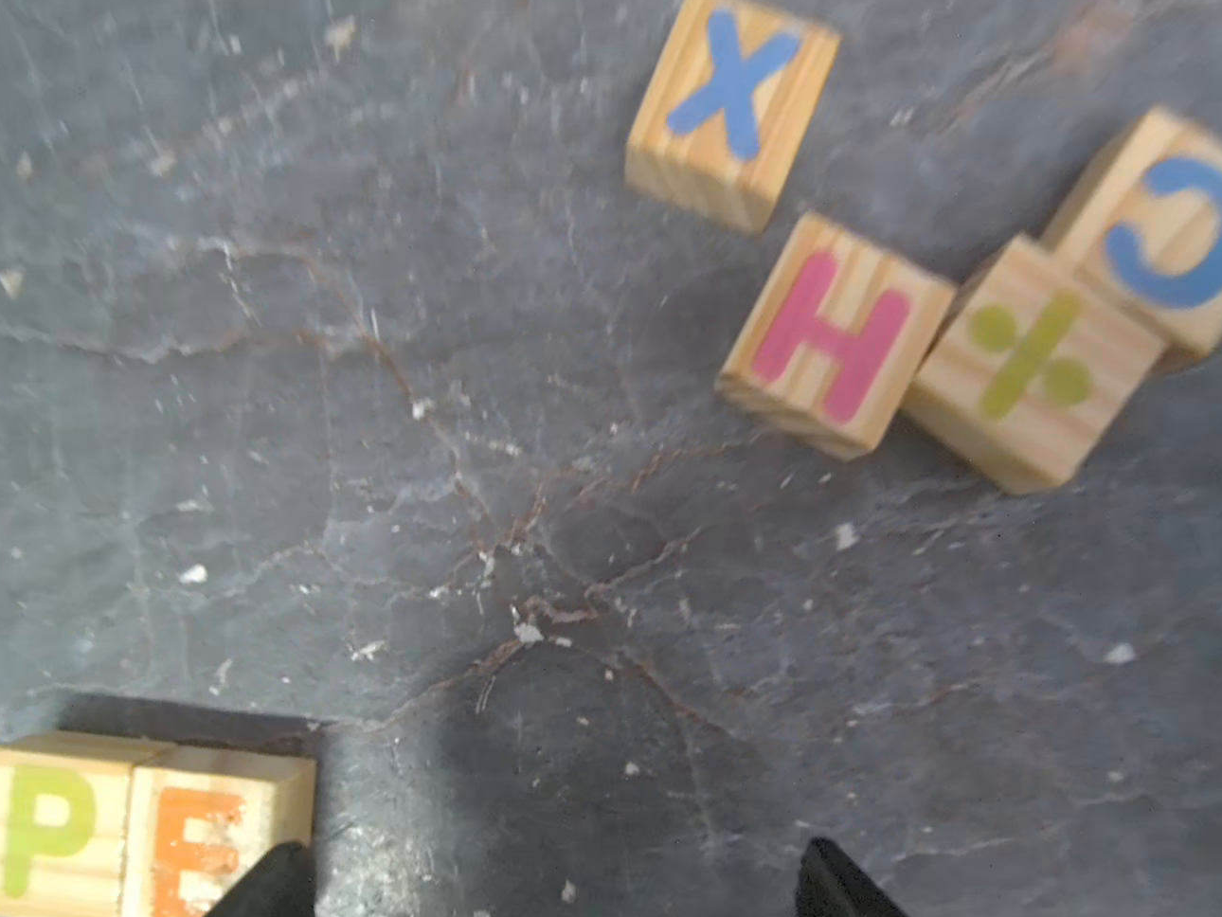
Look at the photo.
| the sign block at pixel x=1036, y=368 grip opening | 31 mm |
